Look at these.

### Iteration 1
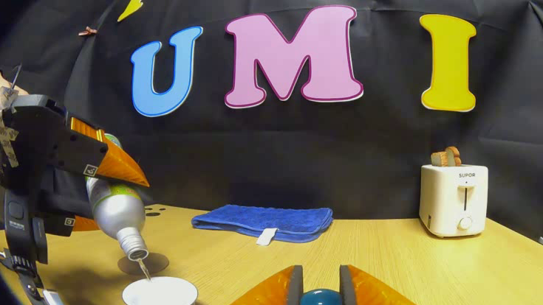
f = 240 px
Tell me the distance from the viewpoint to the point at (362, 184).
0.591 m
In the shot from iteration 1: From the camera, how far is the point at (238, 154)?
0.692 m

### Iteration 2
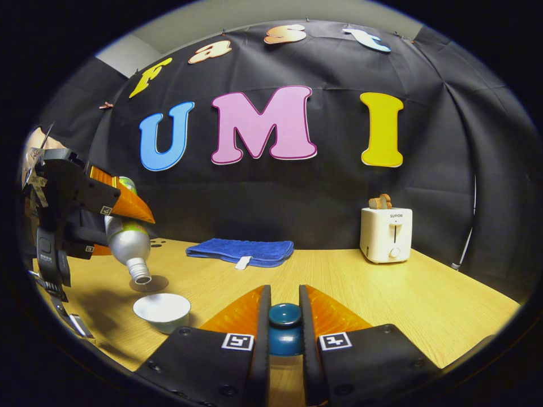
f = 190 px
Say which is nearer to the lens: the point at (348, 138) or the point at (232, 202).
the point at (348, 138)
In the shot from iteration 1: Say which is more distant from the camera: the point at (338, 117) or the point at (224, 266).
the point at (338, 117)
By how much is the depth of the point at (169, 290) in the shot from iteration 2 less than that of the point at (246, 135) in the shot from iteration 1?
0.377 m
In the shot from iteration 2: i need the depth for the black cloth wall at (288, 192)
0.619 m
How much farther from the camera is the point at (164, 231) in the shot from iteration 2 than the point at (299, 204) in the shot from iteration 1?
0.107 m
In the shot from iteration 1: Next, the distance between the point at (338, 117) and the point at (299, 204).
0.304 m
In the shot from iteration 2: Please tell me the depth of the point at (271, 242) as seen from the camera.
0.665 m
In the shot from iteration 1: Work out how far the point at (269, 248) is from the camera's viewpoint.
0.438 m
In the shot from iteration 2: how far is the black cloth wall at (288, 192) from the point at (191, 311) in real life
0.500 m
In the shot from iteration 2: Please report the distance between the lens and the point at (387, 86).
0.432 m
